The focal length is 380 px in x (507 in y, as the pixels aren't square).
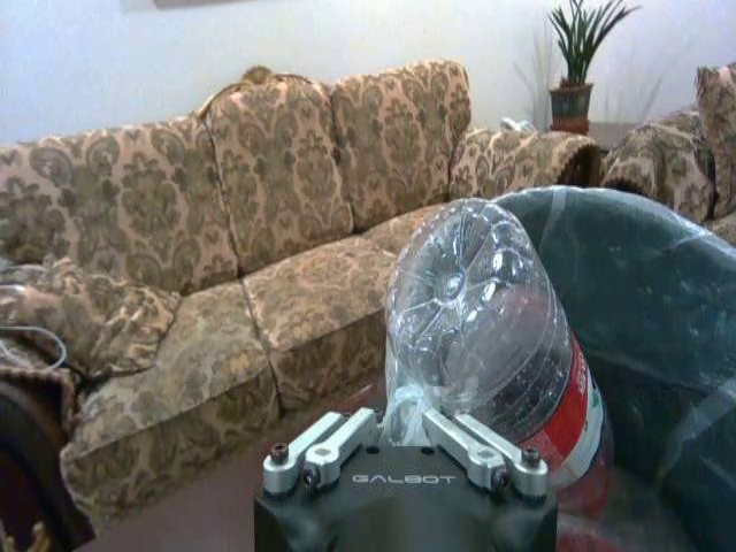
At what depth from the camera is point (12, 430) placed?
2.865 ft

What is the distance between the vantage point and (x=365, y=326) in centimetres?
115.8

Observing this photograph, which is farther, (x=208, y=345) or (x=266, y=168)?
(x=266, y=168)

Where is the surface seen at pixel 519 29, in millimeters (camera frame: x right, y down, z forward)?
(944, -1204, 2381)

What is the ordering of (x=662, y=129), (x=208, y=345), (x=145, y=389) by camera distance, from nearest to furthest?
1. (x=145, y=389)
2. (x=208, y=345)
3. (x=662, y=129)

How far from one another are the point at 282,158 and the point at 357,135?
354mm

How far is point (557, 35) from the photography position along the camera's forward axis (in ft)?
8.313

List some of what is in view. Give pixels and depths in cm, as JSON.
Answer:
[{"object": "liner", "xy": [403, 416], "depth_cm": 17.5}]

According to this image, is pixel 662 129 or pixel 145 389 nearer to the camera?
pixel 145 389

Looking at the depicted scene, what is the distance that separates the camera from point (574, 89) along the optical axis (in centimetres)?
232.0

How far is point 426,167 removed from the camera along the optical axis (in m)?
1.847

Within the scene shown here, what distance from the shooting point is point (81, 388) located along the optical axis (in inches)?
41.07

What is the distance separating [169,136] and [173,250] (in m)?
0.329

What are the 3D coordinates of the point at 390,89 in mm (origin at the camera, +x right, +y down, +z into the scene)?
(86, -673, 1757)

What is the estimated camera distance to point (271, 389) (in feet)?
3.563

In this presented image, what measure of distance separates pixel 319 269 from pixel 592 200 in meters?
1.225

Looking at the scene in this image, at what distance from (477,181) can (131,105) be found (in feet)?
5.068

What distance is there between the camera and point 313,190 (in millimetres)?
1653
